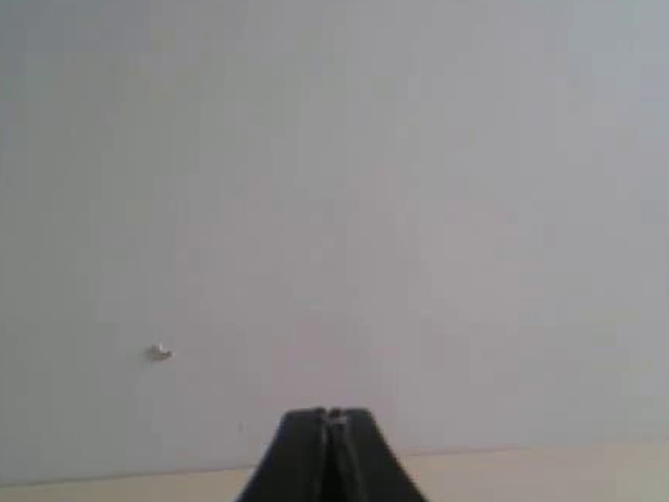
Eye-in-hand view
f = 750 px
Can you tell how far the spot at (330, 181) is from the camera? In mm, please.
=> ~735 millimeters
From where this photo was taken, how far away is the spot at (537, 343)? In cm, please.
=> ~84.9 centimeters
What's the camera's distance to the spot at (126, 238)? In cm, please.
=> ~69.5 centimeters
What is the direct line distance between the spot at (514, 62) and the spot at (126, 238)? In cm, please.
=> ~41.3 centimeters
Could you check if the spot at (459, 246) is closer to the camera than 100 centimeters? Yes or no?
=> yes
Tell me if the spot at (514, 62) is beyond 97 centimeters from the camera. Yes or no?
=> no
